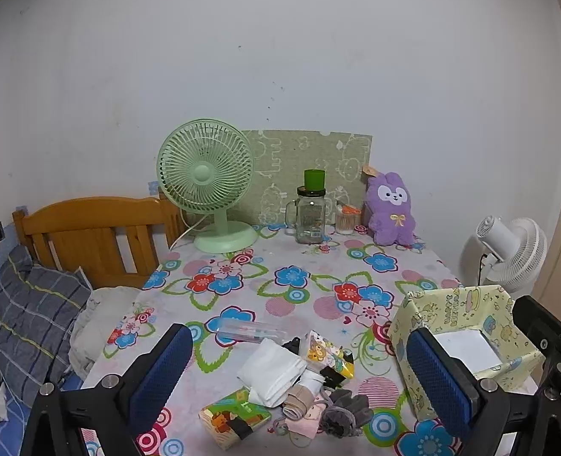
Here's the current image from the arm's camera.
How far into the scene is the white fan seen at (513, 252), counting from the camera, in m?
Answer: 0.607
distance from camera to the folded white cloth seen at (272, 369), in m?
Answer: 0.266
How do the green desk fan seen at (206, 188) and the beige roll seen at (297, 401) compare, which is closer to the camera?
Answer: beige roll
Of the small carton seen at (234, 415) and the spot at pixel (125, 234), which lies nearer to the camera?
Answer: small carton seen at (234, 415)
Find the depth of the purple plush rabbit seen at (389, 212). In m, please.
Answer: 0.656
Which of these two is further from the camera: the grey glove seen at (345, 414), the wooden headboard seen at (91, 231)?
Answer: wooden headboard
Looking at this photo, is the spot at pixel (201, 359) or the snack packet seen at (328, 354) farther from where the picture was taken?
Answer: spot at pixel (201, 359)
